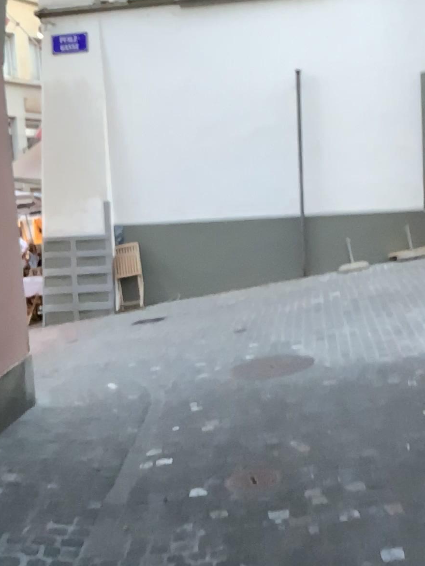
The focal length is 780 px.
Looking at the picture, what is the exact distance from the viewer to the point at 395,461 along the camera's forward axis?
13.1ft

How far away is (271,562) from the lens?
3.11 meters

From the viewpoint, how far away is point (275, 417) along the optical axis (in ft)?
16.1

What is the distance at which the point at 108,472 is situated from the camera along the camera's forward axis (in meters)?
4.28

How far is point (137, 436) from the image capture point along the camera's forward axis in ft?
15.9

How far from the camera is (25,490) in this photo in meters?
4.00

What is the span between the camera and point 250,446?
4.49m
